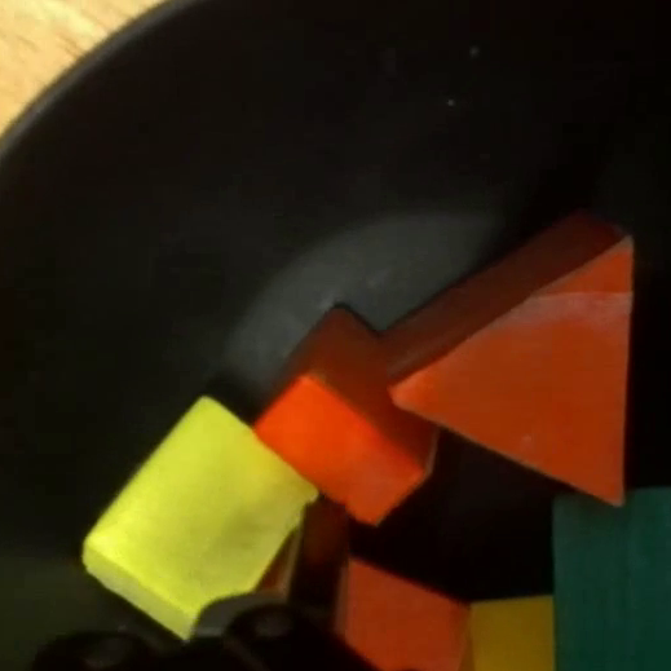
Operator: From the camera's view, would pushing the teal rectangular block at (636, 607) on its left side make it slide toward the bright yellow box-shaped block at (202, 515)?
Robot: no
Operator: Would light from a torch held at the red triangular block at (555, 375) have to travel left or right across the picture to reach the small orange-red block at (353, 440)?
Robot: left
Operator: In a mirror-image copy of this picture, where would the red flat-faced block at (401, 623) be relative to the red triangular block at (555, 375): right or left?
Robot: right
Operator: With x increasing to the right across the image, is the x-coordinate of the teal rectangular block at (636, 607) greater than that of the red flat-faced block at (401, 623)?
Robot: yes
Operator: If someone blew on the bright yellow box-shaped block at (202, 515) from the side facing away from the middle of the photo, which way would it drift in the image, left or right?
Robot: right
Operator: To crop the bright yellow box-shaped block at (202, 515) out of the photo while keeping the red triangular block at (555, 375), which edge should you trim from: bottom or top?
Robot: bottom
